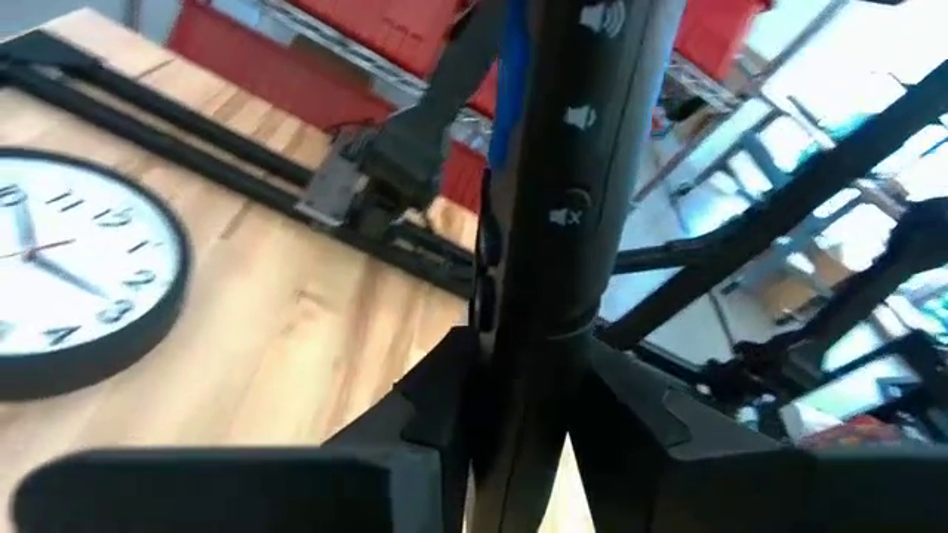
Q1. If you cut the photo vertically between the clock and the remote, would the remote be on the right-hand piece?
A1. Yes

Q2. Scanning the photo from its right edge to its left, does the centre come before or after the clock?
A2. Before

